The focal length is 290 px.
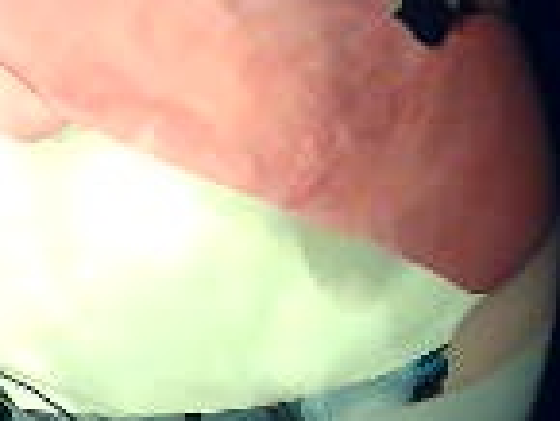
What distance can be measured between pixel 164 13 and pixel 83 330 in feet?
0.790

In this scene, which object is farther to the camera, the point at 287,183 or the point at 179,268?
the point at 179,268

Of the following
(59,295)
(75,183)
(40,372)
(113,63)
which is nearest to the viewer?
(113,63)

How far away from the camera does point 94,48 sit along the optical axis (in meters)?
0.114

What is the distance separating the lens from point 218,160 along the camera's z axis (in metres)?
0.145

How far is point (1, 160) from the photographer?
13.7 cm

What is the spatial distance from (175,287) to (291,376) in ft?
0.404

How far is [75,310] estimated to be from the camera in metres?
0.190

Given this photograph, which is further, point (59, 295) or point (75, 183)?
point (59, 295)

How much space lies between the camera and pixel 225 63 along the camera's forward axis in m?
0.138

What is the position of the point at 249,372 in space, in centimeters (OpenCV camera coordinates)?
(-1.1, 12.4, 23.1)

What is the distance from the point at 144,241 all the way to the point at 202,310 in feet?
0.217

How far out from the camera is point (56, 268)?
17.4 cm

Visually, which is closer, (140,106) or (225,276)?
(140,106)

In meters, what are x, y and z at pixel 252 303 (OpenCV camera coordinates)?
(-0.015, 0.061, 0.207)

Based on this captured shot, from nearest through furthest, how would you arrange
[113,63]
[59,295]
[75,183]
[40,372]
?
[113,63], [75,183], [59,295], [40,372]

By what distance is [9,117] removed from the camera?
10.5cm

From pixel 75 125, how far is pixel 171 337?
173mm

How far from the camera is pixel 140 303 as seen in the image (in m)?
0.195

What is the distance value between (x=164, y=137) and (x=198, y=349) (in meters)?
0.164

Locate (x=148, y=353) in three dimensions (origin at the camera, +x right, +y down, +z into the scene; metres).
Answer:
(-0.092, 0.119, 0.214)

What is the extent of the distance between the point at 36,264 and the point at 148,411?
0.631 ft

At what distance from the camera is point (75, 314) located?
0.192 meters
